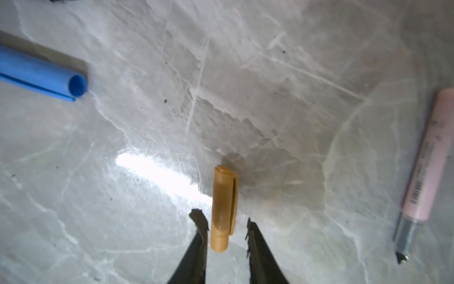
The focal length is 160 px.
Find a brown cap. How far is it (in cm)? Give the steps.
Pixel: (224, 201)
Endpoints: (211, 208), (236, 209)
Size in pixels = √((236 − 211)² + (209 − 208)²) = 25 px
Physical size ≈ 1.7 cm
Depth = focal length × physical size / size in pixels = 160 × 1.7 / 25 = 10.9 cm
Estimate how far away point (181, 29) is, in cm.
8.7
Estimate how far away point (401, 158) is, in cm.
10.9
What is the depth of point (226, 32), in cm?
8.8
